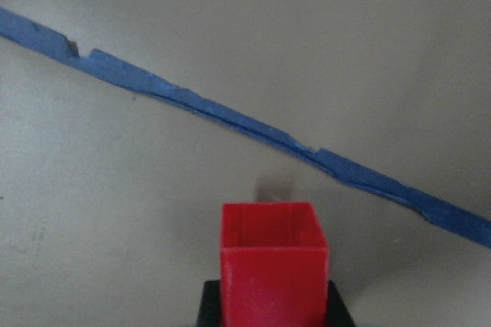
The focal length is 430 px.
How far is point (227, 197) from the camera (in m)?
0.164
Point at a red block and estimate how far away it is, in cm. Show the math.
Pixel: (281, 270)
Opposite edges: (221, 287), (325, 287)
Apparent size = 325 - 221 = 104 px
True size: about 3.1 cm
Depth = focal length * true size / apparent size = 430 * 3.1 / 104 = 12.8 cm
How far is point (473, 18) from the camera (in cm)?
14.0
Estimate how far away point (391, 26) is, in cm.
14.3
